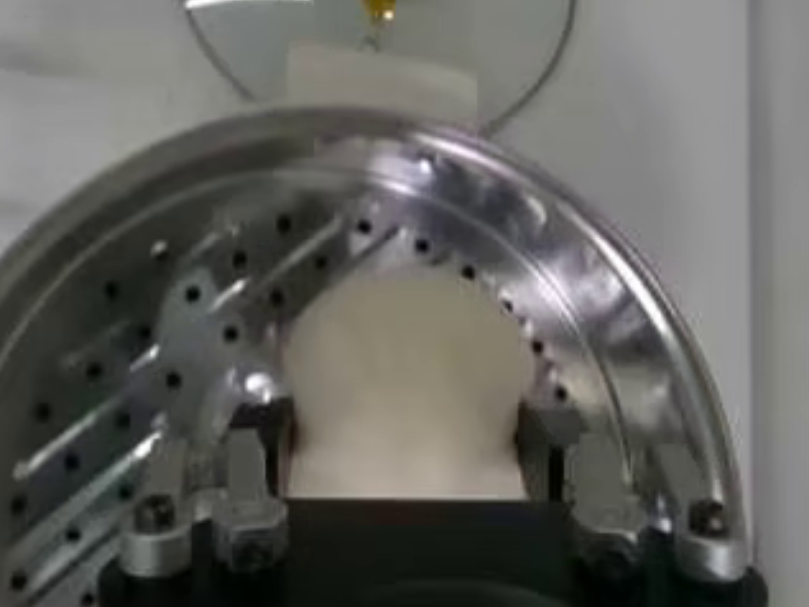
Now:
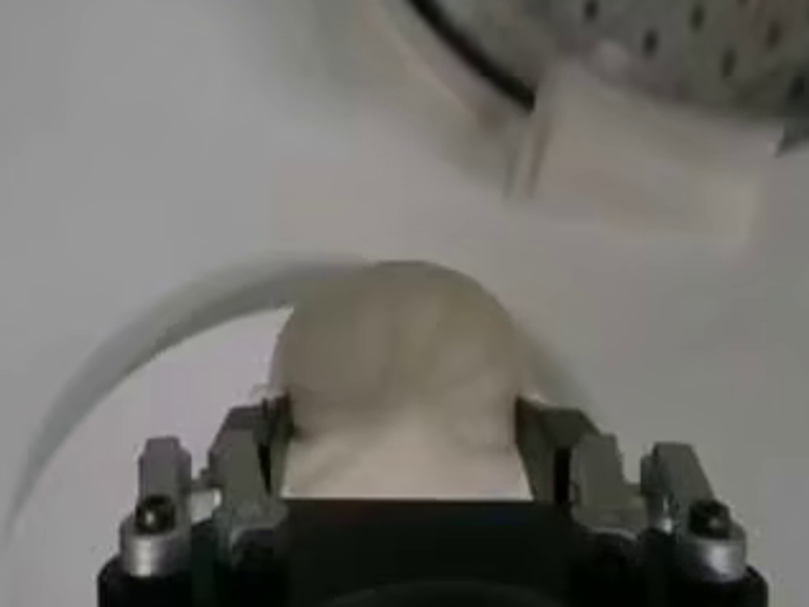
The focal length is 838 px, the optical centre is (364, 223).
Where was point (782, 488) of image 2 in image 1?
out of view
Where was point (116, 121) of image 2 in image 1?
out of view
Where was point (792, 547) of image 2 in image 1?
out of view
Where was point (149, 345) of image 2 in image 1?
out of view
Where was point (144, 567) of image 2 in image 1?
on the gripper
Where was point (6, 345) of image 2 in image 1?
out of view
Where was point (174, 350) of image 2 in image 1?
out of view
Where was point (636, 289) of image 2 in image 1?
out of view
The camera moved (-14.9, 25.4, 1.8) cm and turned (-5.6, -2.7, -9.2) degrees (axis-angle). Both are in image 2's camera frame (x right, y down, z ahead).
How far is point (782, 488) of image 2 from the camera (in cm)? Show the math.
Same point in image 1: out of view, so can't triangulate
Depth: about 48.0 cm
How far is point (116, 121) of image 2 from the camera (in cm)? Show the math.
Same point in image 1: out of view, so can't triangulate
Depth: about 43.4 cm
